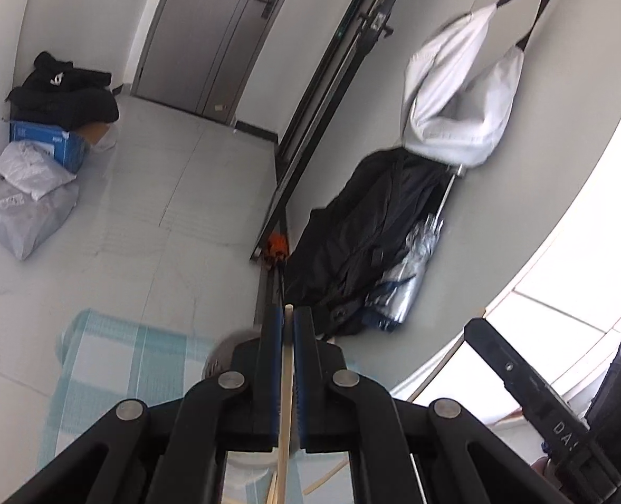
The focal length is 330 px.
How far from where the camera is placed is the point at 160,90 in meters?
2.067

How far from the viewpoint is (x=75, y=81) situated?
86.2cm

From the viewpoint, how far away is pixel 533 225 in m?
0.387

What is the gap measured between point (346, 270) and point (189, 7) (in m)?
2.246

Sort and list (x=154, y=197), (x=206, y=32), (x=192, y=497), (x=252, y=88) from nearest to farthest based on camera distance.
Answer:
(x=192, y=497) → (x=154, y=197) → (x=206, y=32) → (x=252, y=88)

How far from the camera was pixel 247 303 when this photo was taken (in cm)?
111.0

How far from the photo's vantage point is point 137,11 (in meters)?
1.485

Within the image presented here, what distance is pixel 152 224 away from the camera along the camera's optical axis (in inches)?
45.77

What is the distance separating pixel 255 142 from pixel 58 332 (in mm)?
1958

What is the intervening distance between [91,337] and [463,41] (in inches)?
27.48

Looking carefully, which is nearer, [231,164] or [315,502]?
[315,502]

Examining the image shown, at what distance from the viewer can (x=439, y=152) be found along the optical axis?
468mm

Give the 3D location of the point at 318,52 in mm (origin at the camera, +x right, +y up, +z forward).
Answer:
(86, 1425, 2029)

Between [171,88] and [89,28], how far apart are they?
1.018m

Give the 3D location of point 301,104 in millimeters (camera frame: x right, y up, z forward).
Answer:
(-54, 1035, 2129)

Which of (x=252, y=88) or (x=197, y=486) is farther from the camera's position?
(x=252, y=88)

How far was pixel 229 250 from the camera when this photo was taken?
127.6cm

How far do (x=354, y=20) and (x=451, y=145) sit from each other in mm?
1794

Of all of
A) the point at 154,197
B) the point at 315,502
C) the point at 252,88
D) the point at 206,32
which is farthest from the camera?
the point at 252,88

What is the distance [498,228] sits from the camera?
1.475ft

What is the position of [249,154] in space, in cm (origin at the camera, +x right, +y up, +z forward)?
(-40.3, 65.6, 209.2)

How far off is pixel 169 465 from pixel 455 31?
579mm
